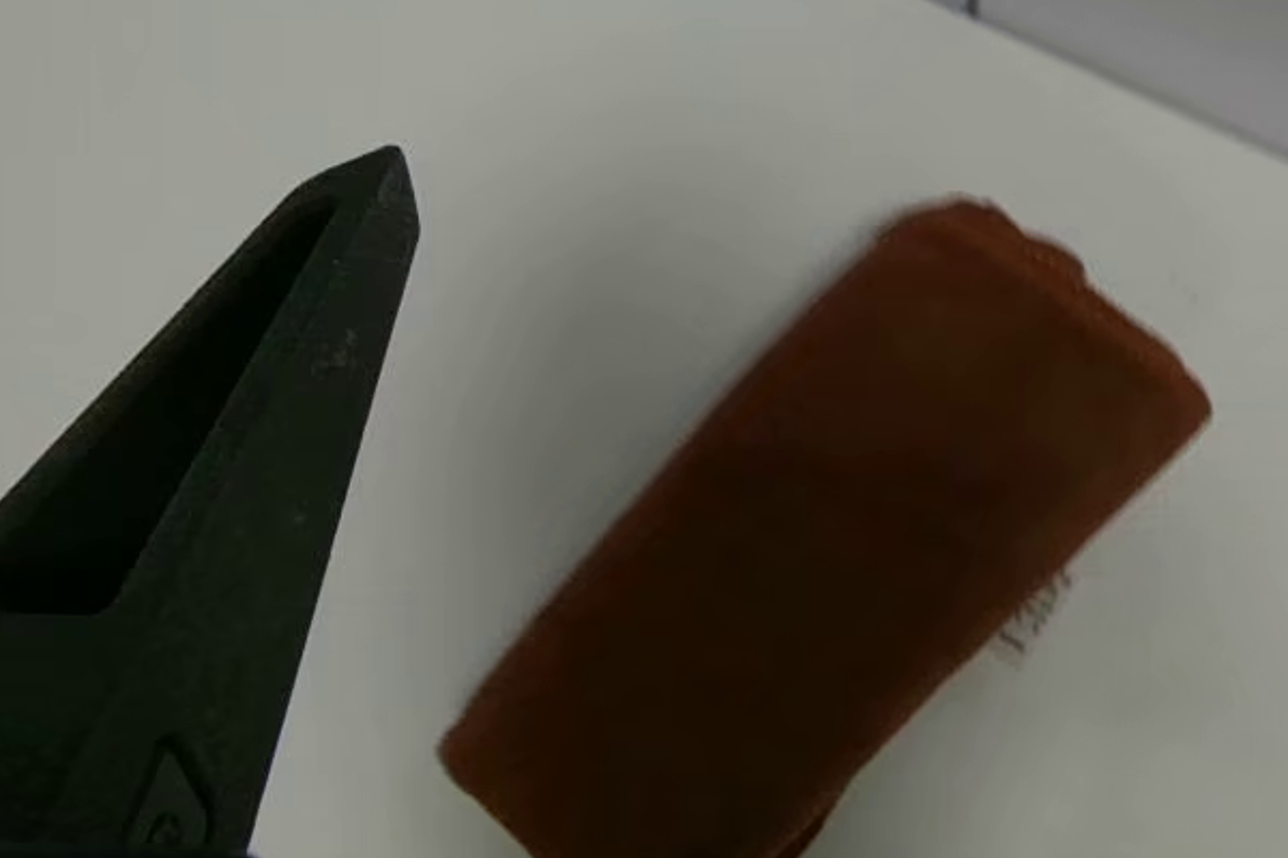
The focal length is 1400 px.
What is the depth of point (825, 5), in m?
0.472
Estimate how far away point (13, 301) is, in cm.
39.0
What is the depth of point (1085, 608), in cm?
35.3
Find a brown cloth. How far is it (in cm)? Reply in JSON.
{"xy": [919, 453], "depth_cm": 35.8}
